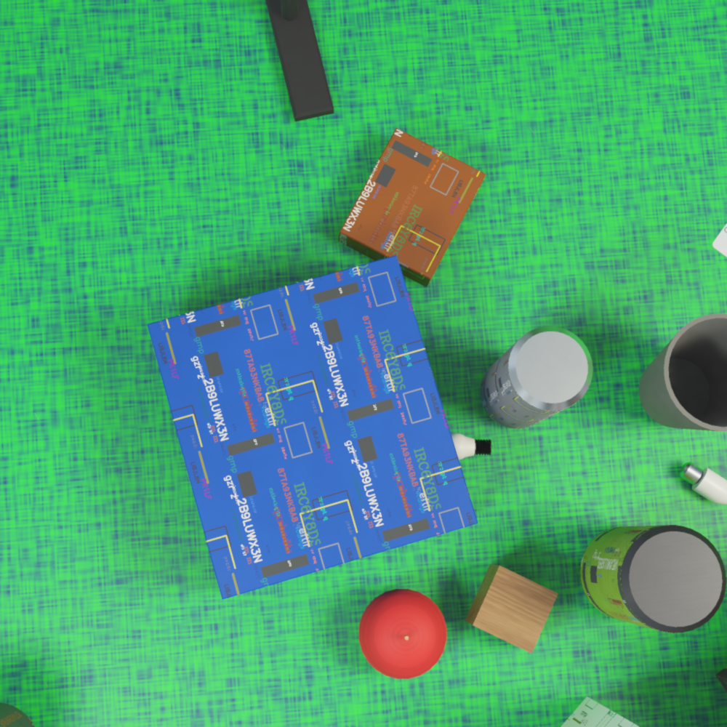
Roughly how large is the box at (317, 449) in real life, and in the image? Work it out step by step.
Physical size ≈ 18.4 cm
Endpoints: (272, 289), (350, 561)
Size in the image = sqrt((350 - 272)^2 + (561 - 289)^2) = 283 px
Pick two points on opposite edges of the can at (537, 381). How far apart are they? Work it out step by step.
Physical size ≈ 5.1 cm
Endpoints: (508, 349), (564, 409)
Size in the image = sqrt((564 - 508)^2 + (409 - 349)^2) = 82 px
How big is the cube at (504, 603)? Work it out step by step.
Physical size ≈ 5.2 cm
Endpoints: (477, 591), (544, 623)
Size in the image = sqrt((544 - 477)^2 + (623 - 591)^2) = 74 px
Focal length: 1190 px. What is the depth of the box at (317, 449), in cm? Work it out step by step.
Distance from the camera = focal length * physical size / size in the image = 1190 * 18.4 / 283 = 77.4 cm
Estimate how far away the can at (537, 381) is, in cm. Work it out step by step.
Distance from the camera = focal length * physical size / size in the image = 1190 * 5.1 / 82 = 74.0 cm
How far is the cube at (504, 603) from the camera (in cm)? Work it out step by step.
Distance from the camera = focal length * physical size / size in the image = 1190 * 5.2 / 74 = 83.6 cm
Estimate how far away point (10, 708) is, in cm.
80.6
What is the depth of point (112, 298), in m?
0.86
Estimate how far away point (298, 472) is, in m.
0.77
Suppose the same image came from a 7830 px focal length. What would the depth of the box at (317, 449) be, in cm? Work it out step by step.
Distance from the camera = focal length * physical size / size in the image = 7830 * 18.4 / 283 = 509.1 cm
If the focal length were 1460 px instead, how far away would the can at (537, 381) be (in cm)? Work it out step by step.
Distance from the camera = focal length * physical size / size in the image = 1460 * 5.1 / 82 = 90.8 cm
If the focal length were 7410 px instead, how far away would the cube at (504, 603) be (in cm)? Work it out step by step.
Distance from the camera = focal length * physical size / size in the image = 7410 * 5.2 / 74 = 520.7 cm
